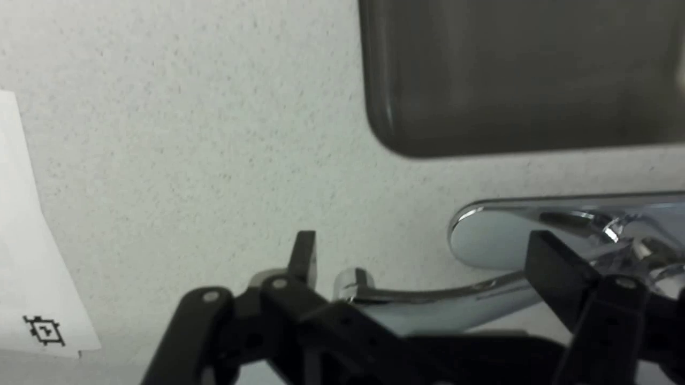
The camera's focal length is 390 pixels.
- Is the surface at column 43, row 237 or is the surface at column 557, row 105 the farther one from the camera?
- the surface at column 43, row 237
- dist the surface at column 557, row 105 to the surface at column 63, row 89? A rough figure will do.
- around 15 inches
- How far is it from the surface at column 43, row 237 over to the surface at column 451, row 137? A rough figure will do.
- around 15 inches
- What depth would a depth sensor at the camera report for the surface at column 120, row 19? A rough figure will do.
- around 11 inches
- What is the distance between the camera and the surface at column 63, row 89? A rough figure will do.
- around 12 inches
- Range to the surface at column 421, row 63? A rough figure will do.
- around 11 inches
